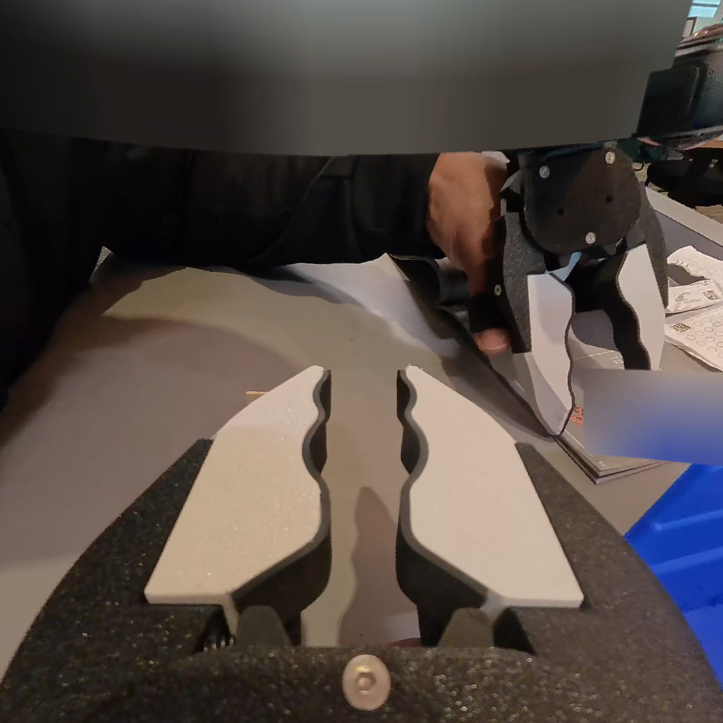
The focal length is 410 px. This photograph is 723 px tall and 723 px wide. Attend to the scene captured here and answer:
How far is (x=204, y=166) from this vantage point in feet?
1.066

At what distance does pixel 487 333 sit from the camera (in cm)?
23.9

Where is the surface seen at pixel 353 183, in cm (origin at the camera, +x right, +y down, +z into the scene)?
(-0.6, -12.5, 30.6)

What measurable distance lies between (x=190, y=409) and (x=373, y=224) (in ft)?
0.613

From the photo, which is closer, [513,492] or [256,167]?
[513,492]

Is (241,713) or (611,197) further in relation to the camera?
(611,197)

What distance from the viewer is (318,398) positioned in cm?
11.1

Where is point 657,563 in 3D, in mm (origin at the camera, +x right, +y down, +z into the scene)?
(96, 66, 125)

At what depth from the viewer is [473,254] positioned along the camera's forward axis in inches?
9.79

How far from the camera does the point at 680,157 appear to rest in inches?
89.98

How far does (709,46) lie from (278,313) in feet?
0.905

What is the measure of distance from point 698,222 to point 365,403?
0.603 m

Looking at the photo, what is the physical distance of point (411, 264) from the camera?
43.0 cm

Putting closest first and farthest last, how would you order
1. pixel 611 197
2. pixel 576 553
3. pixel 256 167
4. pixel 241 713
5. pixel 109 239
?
pixel 241 713 < pixel 576 553 < pixel 611 197 < pixel 256 167 < pixel 109 239

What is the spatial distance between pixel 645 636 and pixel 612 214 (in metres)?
0.226

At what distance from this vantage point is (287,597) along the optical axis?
6.7 cm

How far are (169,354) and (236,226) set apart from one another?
0.409 ft

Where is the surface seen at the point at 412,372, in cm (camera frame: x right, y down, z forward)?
(1.6, 0.4, 12.2)

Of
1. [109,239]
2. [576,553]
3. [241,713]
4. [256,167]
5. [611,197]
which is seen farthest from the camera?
[109,239]

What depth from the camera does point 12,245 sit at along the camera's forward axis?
243 millimetres

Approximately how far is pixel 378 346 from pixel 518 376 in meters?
0.110

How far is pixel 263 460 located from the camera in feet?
0.285

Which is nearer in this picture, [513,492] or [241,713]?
[241,713]
